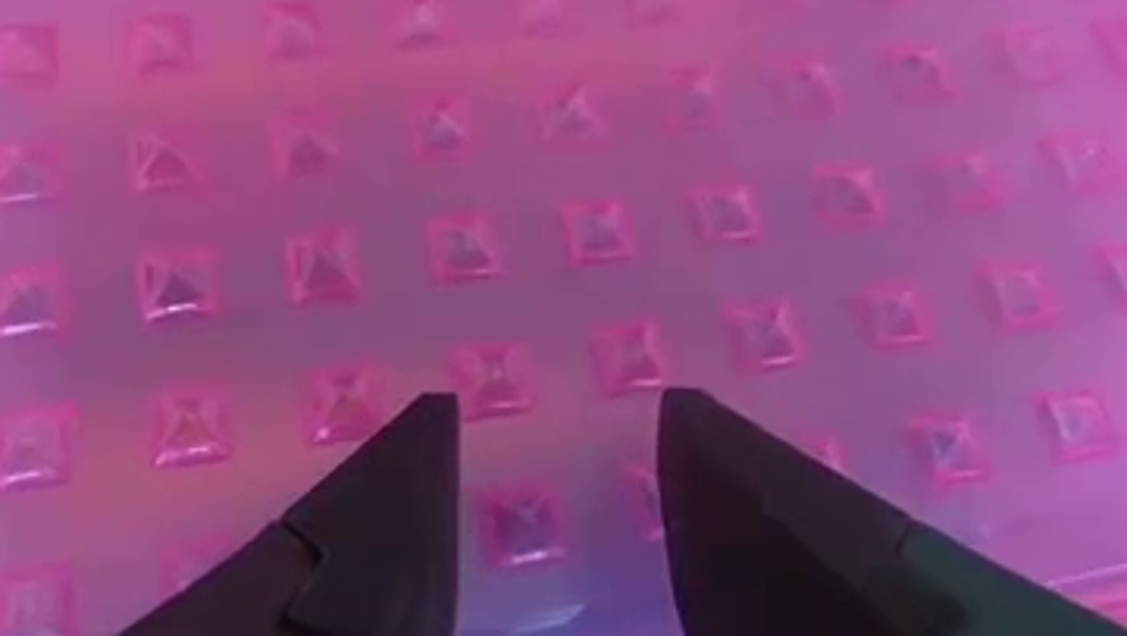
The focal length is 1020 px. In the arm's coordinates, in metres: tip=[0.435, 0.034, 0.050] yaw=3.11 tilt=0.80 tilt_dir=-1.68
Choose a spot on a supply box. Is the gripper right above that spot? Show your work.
Supply box: at (524, 224)
Going straight down, the gripper lands at: (546, 457)
Gap right in the image: about -0.002 m
Gap up in the image: about 0.029 m
Image right, in the arm's axes = (cos(yaw), sin(yaw)) = (cos(3.11), sin(3.11)) = (-1.000, 0.032)
Image up, in the arm's axes = (-sin(yaw), cos(yaw)) = (-0.032, -1.000)
Move = gap right * image right + gap up * image up = -0.002 * (-1.000, 0.032) + 0.029 * (-0.032, -1.000) = (0.001, -0.029) m
New position = tip + move = (0.435, 0.034) + (0.001, -0.029) = (0.436, 0.005) m
Distance to move = sqrt(0.001^2 + (-0.029)^2) = 0.029 m
Lined up (within 0.02 m)? 0.029 >= 0.02, so no
